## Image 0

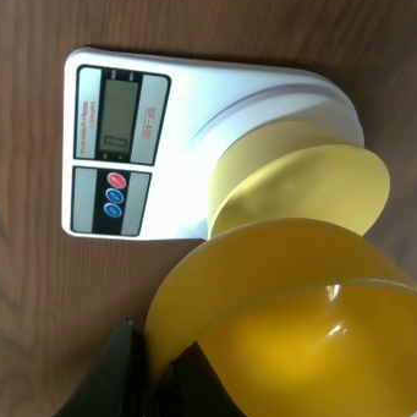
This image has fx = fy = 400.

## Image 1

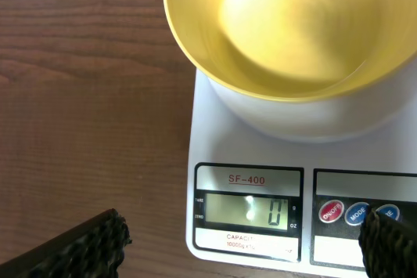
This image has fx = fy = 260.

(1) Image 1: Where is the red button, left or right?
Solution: right
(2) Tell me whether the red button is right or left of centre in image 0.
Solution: left
